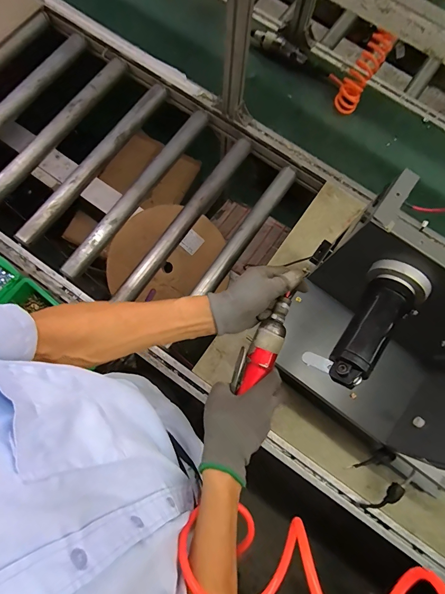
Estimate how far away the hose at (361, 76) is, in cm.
93.5
